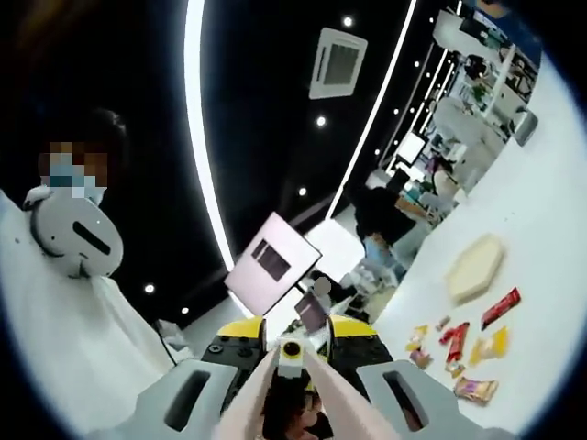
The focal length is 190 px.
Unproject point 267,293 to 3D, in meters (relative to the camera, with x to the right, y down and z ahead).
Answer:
(-0.172, 0.383, 1.063)

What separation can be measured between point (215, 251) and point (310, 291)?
110.72 inches

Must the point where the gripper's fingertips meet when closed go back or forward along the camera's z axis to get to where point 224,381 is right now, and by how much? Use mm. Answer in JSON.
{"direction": "back", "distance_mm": 82}

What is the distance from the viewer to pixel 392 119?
443.2cm

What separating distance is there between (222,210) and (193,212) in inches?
17.68

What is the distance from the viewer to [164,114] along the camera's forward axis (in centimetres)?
126.0

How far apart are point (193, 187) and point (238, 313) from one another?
330.7 cm

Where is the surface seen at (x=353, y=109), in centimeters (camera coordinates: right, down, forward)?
(101.7, -213.1, 294.3)

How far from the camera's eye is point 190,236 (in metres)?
2.645

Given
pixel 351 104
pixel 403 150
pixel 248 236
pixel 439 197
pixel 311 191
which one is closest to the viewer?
pixel 439 197

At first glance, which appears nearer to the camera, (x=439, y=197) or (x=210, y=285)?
(x=439, y=197)

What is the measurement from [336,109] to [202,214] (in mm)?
2650

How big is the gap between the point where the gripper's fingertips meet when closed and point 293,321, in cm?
300.9

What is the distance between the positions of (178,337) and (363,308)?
292.7cm

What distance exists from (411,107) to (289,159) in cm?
466.5

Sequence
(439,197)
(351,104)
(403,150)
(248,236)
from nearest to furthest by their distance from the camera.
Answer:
(439,197)
(403,150)
(351,104)
(248,236)

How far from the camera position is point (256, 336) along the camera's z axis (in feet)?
0.261

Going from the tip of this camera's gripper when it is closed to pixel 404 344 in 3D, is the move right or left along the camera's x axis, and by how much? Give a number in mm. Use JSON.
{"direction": "right", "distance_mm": 283}

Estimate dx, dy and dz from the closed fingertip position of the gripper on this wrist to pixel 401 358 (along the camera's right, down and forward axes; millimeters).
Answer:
(250, 275, 224)

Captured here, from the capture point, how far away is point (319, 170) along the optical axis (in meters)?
3.721

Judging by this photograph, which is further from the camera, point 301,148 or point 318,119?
point 301,148

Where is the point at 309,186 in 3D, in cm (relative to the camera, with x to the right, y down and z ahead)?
(25.2, -83.7, 393.1)

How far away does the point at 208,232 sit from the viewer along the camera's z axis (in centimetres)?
288.9

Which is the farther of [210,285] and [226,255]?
[210,285]

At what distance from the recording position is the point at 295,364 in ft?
0.644

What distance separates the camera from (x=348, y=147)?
12.639 ft

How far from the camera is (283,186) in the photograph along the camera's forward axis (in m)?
3.342
